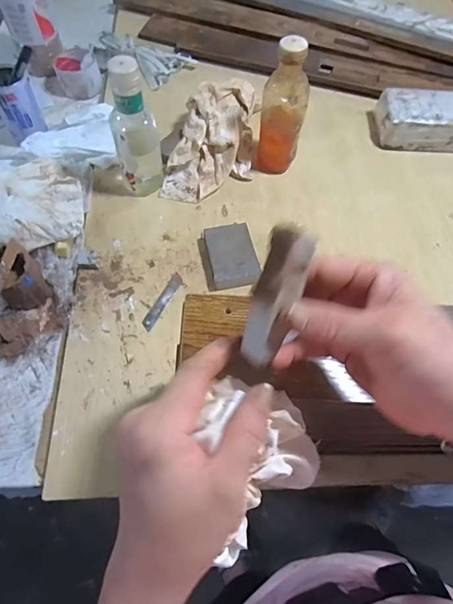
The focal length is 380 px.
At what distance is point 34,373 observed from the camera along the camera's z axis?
0.515m

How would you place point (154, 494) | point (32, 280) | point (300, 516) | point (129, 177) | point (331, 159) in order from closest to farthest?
point (154, 494), point (32, 280), point (129, 177), point (331, 159), point (300, 516)

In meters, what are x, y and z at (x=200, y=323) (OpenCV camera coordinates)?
(-0.021, 0.017, 0.308)

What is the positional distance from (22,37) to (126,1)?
28.3 centimetres

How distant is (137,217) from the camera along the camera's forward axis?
0.629m

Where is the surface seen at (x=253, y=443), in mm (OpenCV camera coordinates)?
(14, 74, 202)

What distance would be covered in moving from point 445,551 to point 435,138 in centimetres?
107.5

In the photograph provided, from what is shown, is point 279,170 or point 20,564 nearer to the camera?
point 279,170

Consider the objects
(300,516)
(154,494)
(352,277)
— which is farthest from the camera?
(300,516)

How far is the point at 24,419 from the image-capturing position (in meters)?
0.484

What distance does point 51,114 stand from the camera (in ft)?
2.432

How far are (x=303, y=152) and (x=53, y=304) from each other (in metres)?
0.493

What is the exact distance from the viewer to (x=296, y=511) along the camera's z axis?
3.814 ft

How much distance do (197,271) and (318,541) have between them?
97.6cm

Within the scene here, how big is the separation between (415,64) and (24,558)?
5.524 ft

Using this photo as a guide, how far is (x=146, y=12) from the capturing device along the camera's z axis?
0.875m

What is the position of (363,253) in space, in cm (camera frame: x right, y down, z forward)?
(22.2, -7.8, 62.1)

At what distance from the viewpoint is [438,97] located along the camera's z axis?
0.698 m

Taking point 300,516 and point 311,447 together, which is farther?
point 300,516

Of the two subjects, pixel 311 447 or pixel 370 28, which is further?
pixel 370 28

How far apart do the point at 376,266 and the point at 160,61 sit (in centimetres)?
75.8

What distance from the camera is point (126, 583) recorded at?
0.198m

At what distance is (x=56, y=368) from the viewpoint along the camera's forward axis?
51.6 cm
